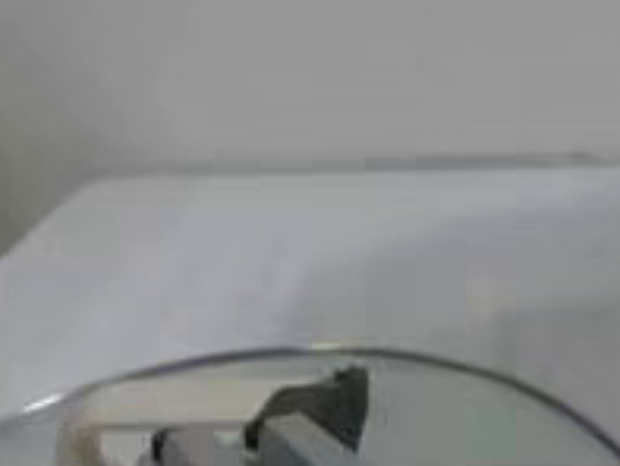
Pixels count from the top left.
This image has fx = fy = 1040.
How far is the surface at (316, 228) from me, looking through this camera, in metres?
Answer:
approx. 0.611 m
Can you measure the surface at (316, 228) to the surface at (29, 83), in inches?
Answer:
approx. 9.3 in
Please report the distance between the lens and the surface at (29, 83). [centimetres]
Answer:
approx. 72.3 cm
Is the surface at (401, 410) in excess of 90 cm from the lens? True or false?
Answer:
false
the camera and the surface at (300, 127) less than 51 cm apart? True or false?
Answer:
false
